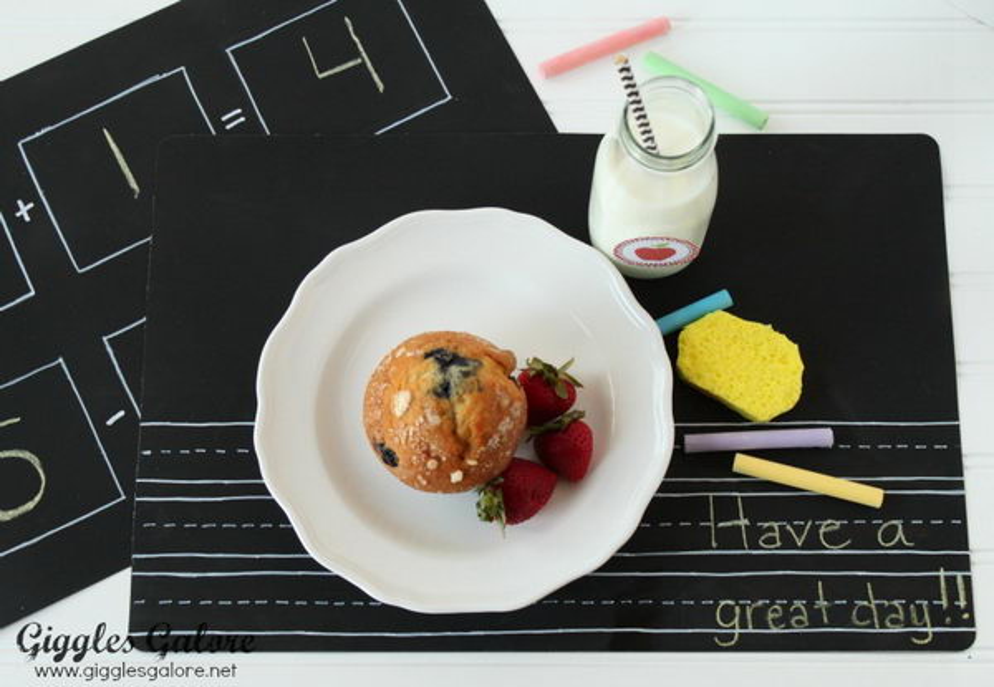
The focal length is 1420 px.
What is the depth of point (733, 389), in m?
0.763
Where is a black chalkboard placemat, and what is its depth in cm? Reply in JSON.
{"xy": [701, 520], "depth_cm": 76.5}
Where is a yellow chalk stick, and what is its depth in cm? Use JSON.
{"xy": [807, 480], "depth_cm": 76.0}
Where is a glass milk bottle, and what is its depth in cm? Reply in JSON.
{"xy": [656, 182], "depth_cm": 71.7}
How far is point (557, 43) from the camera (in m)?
0.835
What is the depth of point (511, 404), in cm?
69.5
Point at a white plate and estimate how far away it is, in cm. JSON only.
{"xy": [497, 308], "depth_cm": 77.0}
